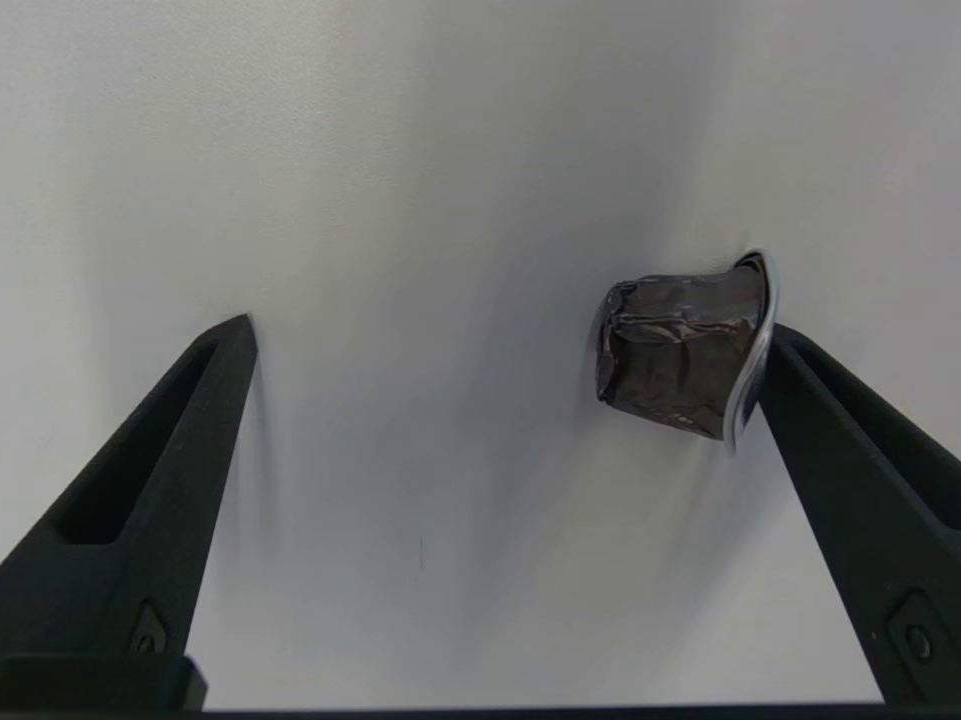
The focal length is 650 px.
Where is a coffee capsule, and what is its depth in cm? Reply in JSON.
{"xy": [683, 345], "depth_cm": 10.7}
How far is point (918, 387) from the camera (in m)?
0.134
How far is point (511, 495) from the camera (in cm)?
14.9
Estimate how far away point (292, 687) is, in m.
0.188
